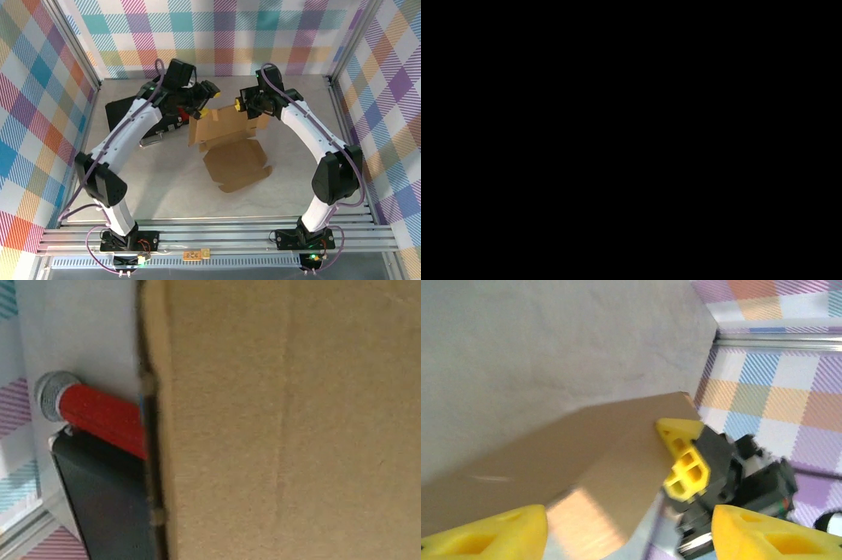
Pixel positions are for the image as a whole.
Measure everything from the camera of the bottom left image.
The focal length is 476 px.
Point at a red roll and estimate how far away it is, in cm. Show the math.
Position in the image: (105, 420)
Edge pixels: (86, 431), (103, 391)
Size in the image = sqrt((103 - 86)^2 + (431 - 391)^2) = 43 px
True size ≈ 4.0 cm
Distance = focal length * true size / size in the image = 476 * 4.0 / 43 = 44.3 cm
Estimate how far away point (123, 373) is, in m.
0.43
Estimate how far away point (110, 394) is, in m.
0.46
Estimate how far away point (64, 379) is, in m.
0.46
